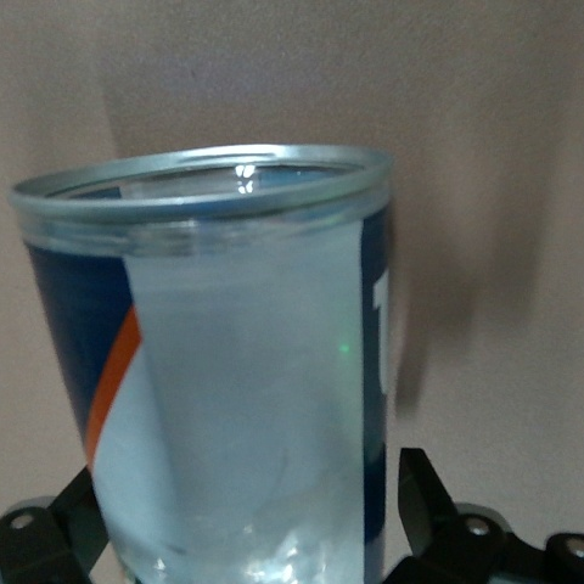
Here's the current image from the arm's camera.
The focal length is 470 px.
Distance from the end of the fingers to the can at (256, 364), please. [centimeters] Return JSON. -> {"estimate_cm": 9.2}
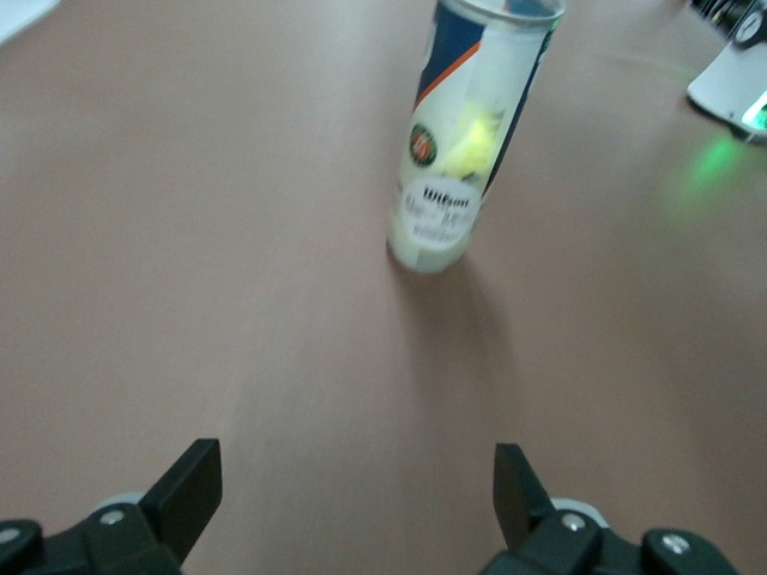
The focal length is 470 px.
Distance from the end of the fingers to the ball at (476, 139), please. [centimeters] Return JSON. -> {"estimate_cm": 22.4}
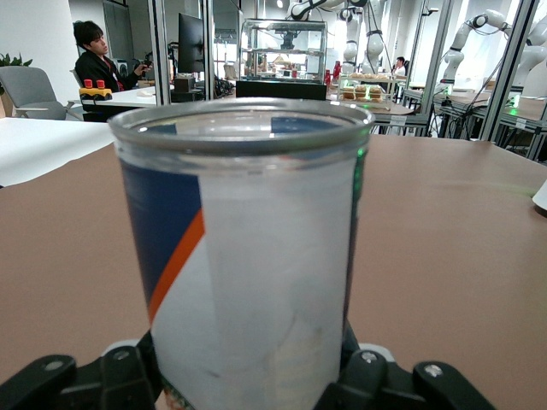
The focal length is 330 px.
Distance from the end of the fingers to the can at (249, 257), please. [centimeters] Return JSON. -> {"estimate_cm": 9.4}
